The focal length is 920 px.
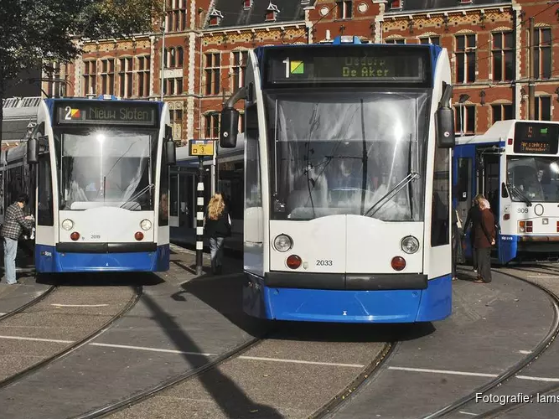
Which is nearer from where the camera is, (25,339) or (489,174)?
(25,339)

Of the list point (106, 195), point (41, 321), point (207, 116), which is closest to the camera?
point (41, 321)

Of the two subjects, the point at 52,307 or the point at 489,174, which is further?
the point at 489,174

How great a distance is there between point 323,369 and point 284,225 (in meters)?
1.71

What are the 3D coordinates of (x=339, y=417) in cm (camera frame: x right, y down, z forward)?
(41, 142, 632)

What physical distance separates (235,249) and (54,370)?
45.4ft

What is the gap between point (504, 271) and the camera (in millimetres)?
18525

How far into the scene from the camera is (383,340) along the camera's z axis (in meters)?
9.83

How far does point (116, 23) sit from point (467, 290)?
32.4ft

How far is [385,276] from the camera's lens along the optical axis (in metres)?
9.08

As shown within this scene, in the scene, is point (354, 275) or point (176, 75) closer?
point (354, 275)

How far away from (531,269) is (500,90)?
106 feet

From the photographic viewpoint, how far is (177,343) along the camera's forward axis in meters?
9.51

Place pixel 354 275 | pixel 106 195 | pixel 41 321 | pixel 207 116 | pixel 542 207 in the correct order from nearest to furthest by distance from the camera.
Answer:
pixel 354 275 < pixel 41 321 < pixel 106 195 < pixel 542 207 < pixel 207 116

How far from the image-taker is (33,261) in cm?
2060

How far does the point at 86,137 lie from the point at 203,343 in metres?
6.24

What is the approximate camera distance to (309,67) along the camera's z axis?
30.8ft

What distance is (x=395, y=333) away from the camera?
34.0ft

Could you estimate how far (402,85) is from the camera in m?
9.33

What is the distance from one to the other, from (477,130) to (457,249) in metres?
34.1

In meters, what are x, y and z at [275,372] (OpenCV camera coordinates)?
(-0.04, 1.40, 7.93)

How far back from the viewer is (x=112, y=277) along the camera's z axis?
17098 mm

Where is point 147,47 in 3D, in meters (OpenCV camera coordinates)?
(-8.61, -10.62, 60.09)
